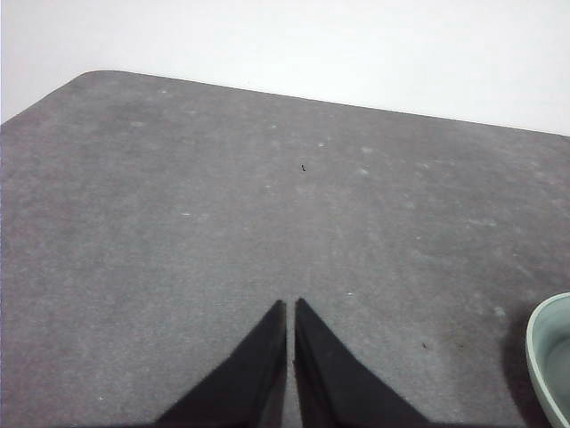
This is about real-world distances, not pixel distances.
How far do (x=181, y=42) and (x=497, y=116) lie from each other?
0.567 metres

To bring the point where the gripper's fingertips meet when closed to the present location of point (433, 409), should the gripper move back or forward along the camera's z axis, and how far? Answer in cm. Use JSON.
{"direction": "forward", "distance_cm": 11.5}

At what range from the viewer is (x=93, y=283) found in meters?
0.278

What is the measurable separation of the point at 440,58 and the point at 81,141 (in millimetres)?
561

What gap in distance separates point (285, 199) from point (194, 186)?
92mm

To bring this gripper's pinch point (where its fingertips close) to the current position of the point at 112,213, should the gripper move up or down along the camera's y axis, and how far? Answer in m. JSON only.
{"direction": "up", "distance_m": 0.031}

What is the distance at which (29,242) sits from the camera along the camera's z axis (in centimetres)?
30.2

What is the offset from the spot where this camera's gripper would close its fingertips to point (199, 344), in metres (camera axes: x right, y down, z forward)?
(-0.058, 0.051, 0.127)

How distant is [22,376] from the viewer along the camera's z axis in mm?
216

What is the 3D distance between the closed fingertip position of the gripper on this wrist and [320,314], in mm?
170

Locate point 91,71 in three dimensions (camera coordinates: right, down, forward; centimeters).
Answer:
(-31.9, -22.8, 64.8)

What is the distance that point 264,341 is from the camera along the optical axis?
95 mm

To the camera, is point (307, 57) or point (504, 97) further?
point (504, 97)

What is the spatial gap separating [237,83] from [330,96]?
0.533 feet

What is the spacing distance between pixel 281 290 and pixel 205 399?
22.9 cm

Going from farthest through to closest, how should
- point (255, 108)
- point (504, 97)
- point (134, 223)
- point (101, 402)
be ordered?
point (504, 97) > point (255, 108) > point (134, 223) > point (101, 402)

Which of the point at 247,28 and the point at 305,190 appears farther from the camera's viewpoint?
the point at 247,28

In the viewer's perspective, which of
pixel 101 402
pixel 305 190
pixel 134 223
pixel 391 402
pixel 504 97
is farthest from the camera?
pixel 504 97

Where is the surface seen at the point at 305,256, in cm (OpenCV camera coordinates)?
(1.1, 3.5, 34.0)

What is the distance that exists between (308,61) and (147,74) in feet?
0.878

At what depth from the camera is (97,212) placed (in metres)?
0.344

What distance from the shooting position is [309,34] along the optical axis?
64.7cm

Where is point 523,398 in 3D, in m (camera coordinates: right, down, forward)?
(0.146, 0.116, 0.256)

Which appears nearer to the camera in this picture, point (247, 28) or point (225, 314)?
point (225, 314)

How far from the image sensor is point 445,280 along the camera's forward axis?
13.49 inches

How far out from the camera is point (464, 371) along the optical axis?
0.872 feet

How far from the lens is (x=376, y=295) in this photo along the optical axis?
31.3 centimetres
